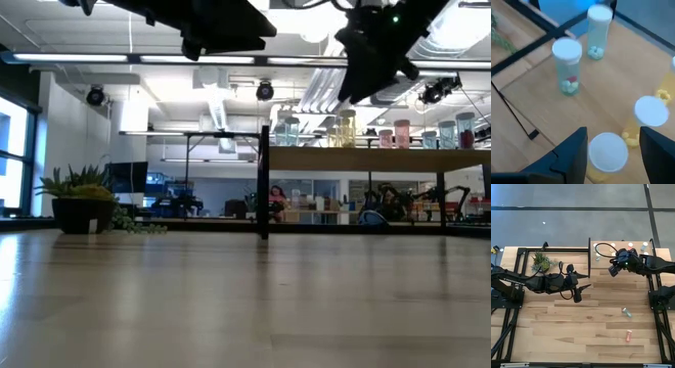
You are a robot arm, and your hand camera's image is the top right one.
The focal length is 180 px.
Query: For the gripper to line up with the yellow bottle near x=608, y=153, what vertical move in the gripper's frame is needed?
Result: down: 0.7 in
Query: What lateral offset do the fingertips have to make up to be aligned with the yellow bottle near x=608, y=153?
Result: left: 0.2 in
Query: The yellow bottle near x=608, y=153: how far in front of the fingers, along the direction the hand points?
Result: 0.2 in
